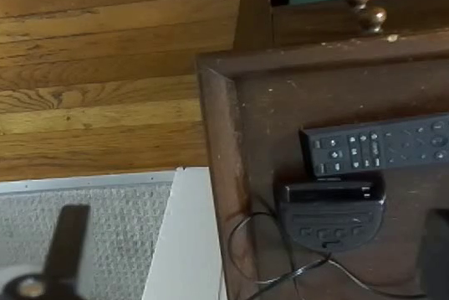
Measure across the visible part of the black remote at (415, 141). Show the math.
Real size ≈ 4.3 cm
Edges: (412, 117), (418, 164)
Size in pixels = √((418 − 412)² + (164 − 117)²) = 47 px
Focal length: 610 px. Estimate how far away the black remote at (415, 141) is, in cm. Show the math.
Distance from the camera = focal length × real size ÷ size in pixels = 610 × 4.3 ÷ 47 = 55.8 cm
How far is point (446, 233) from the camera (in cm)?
14.6
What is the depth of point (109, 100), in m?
1.328
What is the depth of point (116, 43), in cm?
127.0
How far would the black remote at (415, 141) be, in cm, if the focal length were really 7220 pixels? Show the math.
Distance from the camera = focal length × real size ÷ size in pixels = 7220 × 4.3 ÷ 47 = 660.6 cm
